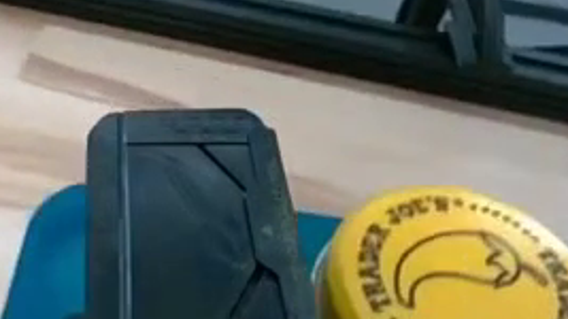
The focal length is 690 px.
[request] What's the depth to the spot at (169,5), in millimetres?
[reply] 325 mm
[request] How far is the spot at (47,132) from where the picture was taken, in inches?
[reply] 11.0 in
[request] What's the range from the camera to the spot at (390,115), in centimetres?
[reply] 32.4 cm
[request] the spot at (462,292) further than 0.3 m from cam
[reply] no
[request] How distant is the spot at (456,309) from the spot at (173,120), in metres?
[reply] 0.058 m
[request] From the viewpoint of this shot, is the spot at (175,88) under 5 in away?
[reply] no
